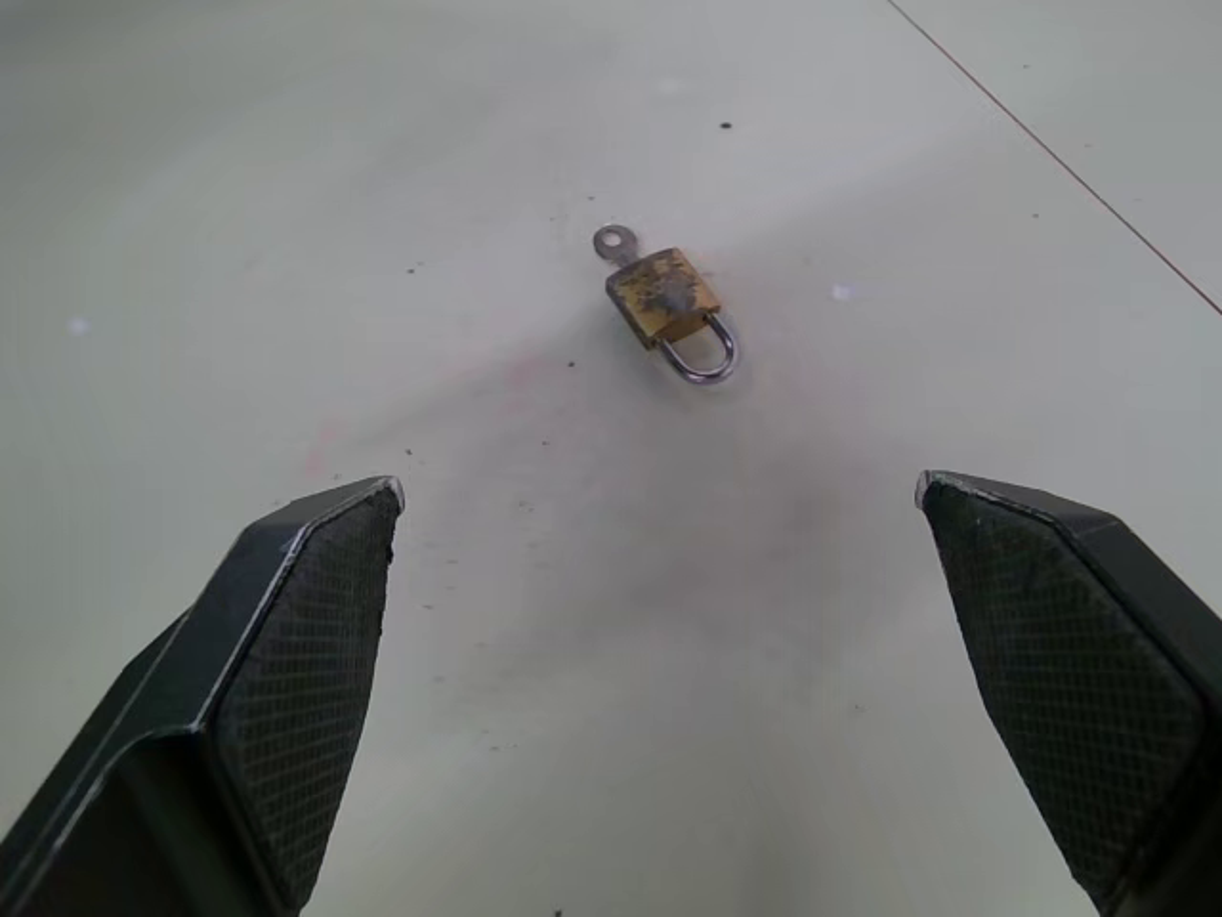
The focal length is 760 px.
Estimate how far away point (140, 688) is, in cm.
5.9
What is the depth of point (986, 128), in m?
0.232
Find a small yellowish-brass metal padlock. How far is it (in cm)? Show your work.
Position in the image: (659, 295)
Edge pixels: (632, 327), (700, 275)
Size in the image = √((700 - 632)² + (327 - 275)²) = 86 px
Real size ≈ 2.3 cm
Depth = focal length · real size / size in the image = 760 · 2.3 / 86 = 20.3 cm
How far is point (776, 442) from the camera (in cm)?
18.2
